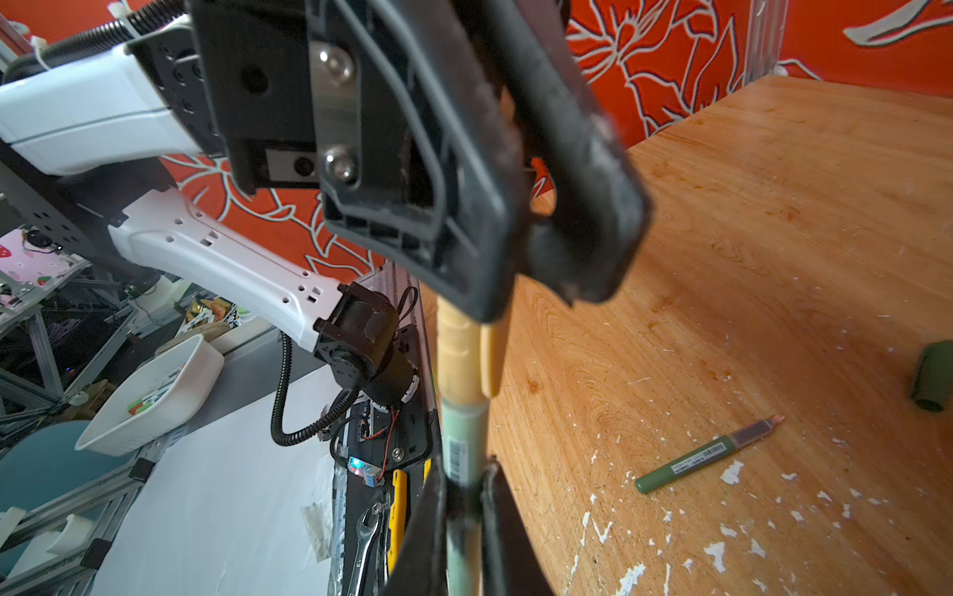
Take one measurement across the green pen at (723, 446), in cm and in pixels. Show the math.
Actual size ≈ 12.8 cm
Opposite edges: (637, 489), (784, 416)
Size in pixels = √((784 − 637)² + (489 − 416)²) = 164 px
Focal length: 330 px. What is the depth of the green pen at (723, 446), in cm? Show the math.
Depth = focal length × actual size / size in pixels = 330 × 12.8 / 164 = 25.8 cm
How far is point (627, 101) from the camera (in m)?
0.62
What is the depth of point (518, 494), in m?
0.30
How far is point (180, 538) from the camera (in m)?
0.43
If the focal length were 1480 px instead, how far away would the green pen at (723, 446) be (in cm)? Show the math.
Depth = focal length × actual size / size in pixels = 1480 × 12.8 / 164 = 115.5 cm
